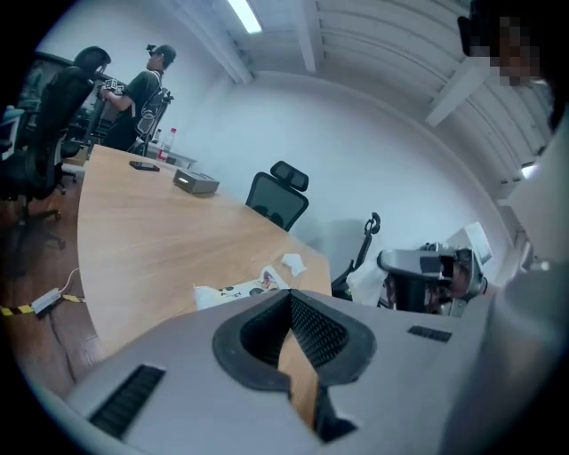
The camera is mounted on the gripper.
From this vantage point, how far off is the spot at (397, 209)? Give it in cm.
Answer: 129.1 cm
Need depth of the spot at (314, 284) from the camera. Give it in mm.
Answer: 397 mm
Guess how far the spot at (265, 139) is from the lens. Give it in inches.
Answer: 62.8 in
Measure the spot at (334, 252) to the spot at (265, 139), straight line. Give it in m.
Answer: 1.692 m
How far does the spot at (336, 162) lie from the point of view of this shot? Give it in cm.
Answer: 141.5 cm
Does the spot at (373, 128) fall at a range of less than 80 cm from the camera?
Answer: No
